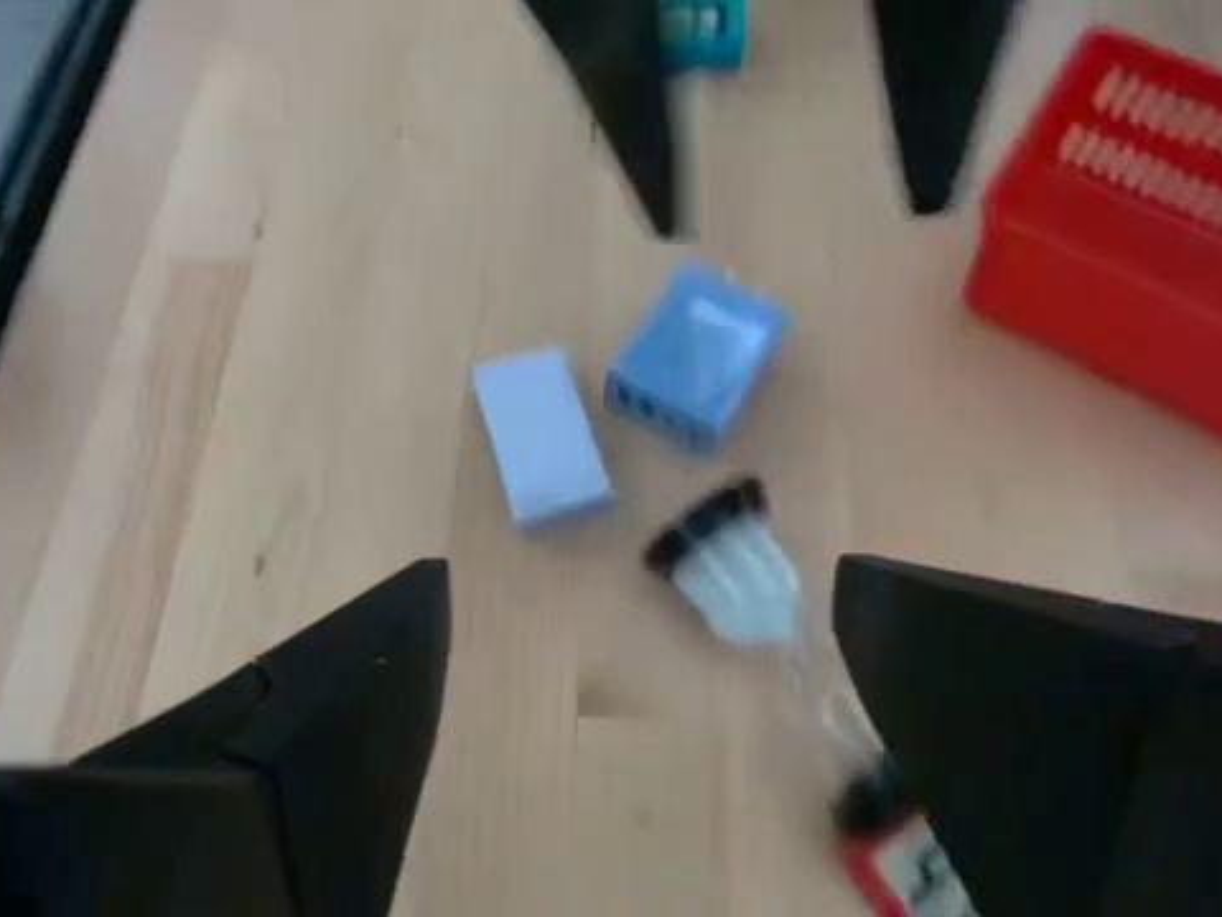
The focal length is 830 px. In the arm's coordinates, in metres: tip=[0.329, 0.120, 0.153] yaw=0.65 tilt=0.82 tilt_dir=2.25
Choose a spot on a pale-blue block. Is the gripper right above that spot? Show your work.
Pale-blue block: at (546, 454)
Going straight down, the gripper lands at: (623, 750)
Error right in the image ≈ -0.025 m
Error up in the image ≈ 0.094 m
Image right, in the arm's axes = (cos(yaw), sin(yaw)) = (cos(0.65), sin(0.65)) = (0.796, 0.605)
Image up, in the arm's axes = (-sin(yaw), cos(yaw)) = (-0.605, 0.796)
Move = error right * image right + error up * image up = -0.025 * (0.796, 0.605) + 0.094 * (-0.605, 0.796) = (-0.077, 0.060) m
Target = tip + move = (0.329, 0.120) + (-0.077, 0.060) = (0.252, 0.180) m
Distance to move = sqrt((-0.077)^2 + 0.060^2) = 0.098 m
Lined up (within 0.02 m)? 0.098 >= 0.02, so no
